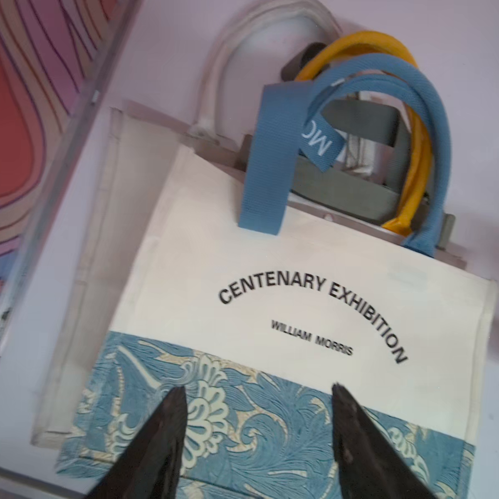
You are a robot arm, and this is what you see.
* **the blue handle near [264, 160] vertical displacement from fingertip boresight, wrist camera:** up 4.3 cm
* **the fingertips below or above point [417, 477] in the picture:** above
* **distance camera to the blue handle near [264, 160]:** 22.6 cm
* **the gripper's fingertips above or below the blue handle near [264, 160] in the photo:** below
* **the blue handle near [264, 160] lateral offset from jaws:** right 0.7 cm
